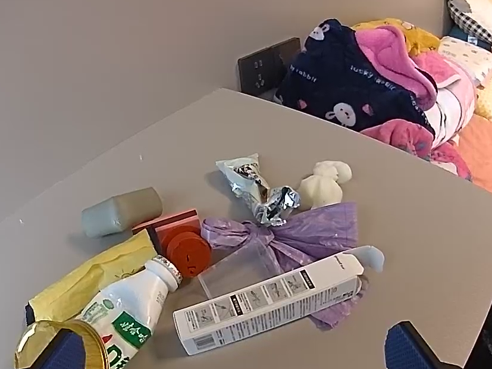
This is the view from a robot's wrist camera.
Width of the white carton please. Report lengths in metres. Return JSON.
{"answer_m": 0.036}
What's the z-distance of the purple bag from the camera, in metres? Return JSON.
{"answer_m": 0.312}
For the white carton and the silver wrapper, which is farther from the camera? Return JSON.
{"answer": "silver wrapper"}
